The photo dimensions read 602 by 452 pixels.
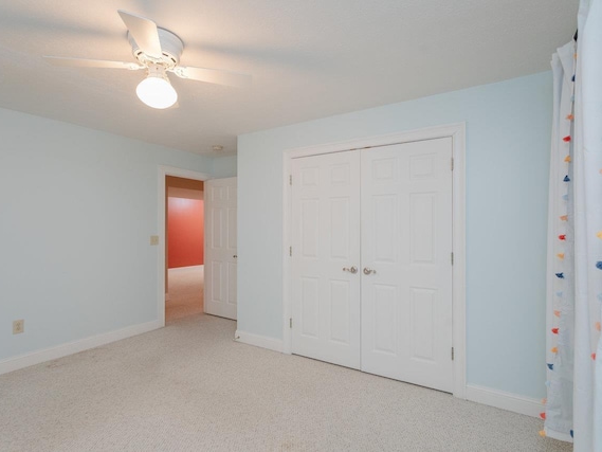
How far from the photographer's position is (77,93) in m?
2.52

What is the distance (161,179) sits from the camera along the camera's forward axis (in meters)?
4.17

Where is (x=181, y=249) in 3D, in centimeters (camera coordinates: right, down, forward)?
(-349, 68, 911)

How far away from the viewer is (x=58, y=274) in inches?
126

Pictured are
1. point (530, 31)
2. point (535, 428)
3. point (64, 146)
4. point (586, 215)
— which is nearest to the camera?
point (586, 215)

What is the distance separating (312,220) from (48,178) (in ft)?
8.87

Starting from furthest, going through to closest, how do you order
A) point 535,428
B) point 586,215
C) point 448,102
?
point 448,102 → point 535,428 → point 586,215

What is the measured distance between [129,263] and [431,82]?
3.76 metres

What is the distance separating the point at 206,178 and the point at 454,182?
355cm

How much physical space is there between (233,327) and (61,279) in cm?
202

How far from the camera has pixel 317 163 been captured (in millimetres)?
3169

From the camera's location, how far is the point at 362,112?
2.92 metres

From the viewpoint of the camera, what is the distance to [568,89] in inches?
64.8

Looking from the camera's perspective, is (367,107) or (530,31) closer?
(530,31)

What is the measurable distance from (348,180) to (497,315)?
1.64 meters

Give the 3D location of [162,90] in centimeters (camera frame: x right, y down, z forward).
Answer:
(-74, -72, 167)

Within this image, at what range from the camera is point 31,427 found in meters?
2.06

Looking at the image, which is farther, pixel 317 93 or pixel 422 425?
pixel 317 93

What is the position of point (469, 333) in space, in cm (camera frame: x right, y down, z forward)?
(132, 85, 246)

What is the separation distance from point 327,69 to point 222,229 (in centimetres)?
311

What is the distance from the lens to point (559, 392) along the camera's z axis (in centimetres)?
170

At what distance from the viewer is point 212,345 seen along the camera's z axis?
353 centimetres
